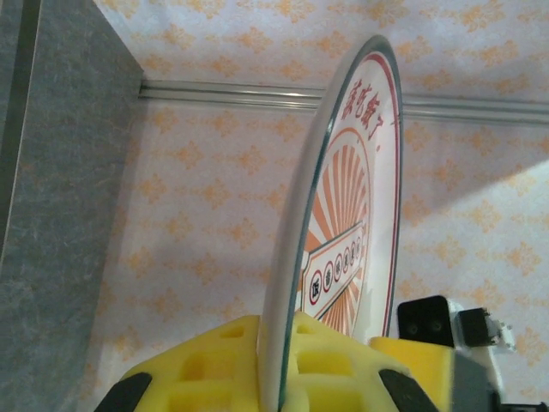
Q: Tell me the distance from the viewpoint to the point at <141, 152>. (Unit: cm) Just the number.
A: 66.7
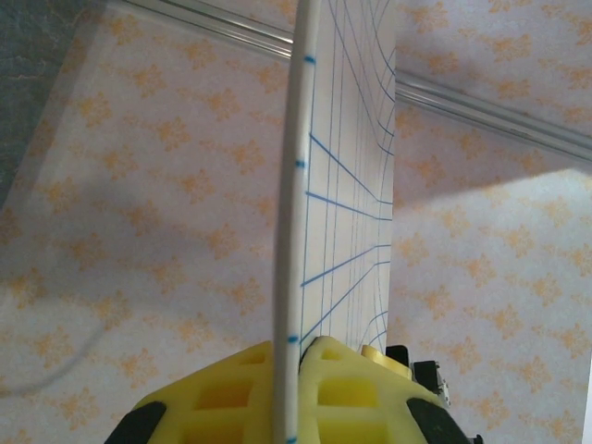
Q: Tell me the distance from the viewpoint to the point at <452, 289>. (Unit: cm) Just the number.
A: 60.5
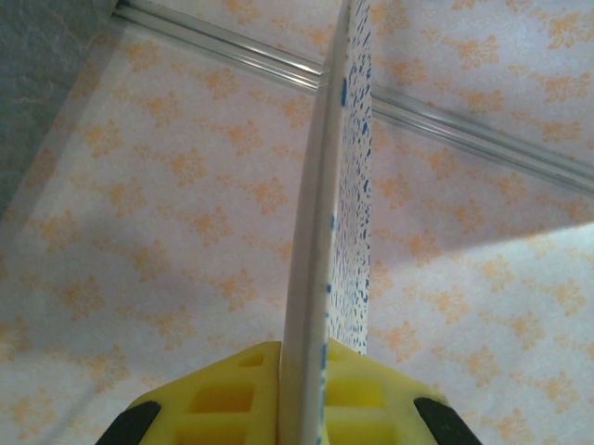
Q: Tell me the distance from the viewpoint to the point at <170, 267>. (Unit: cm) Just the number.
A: 48.9
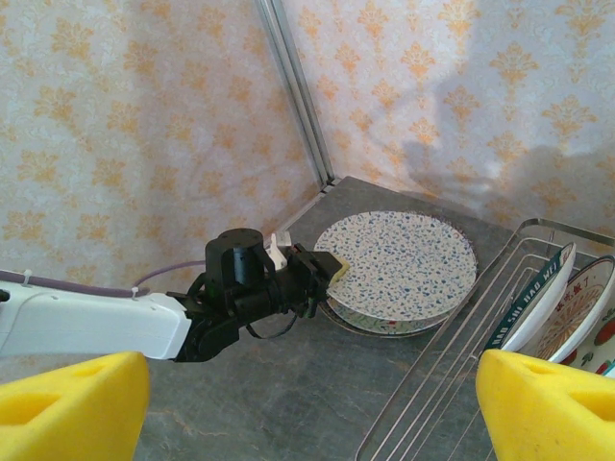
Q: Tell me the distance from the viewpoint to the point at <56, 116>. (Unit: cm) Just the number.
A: 53.9
